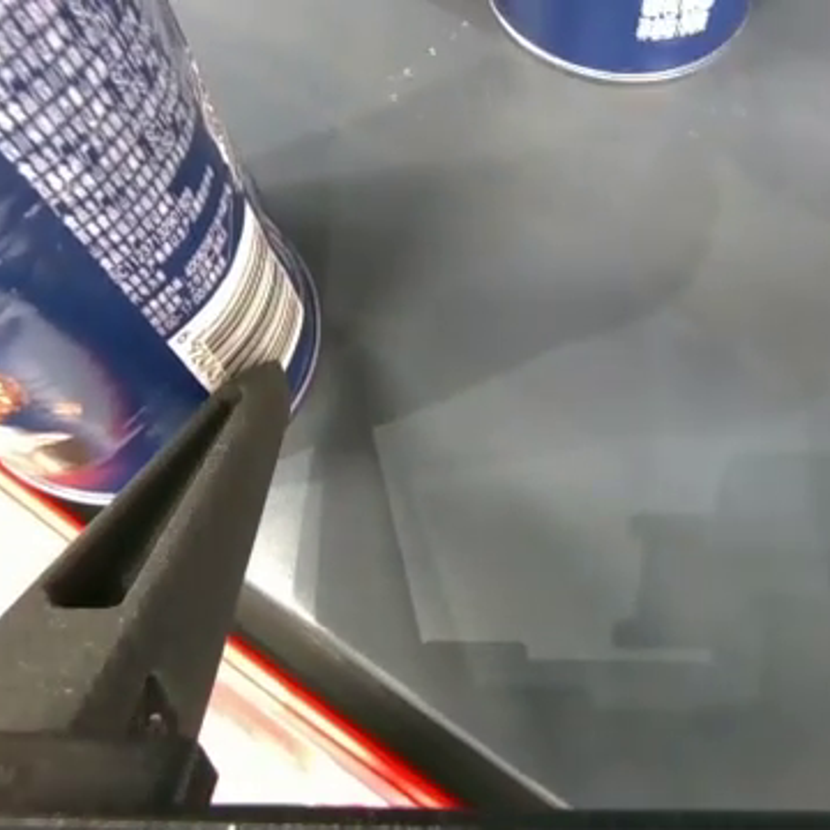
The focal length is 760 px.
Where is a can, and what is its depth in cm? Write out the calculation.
Pixel: (635, 42)
Endpoints: (519, 41), (727, 41)
Span in pixels = 727 − 519 = 208 px
Actual span ≈ 5.0 cm
Depth = focal length × actual span / span in pixels = 760 × 5.0 / 208 = 18.3 cm
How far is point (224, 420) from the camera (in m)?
0.107
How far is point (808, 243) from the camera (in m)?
0.168
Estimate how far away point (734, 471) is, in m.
0.147
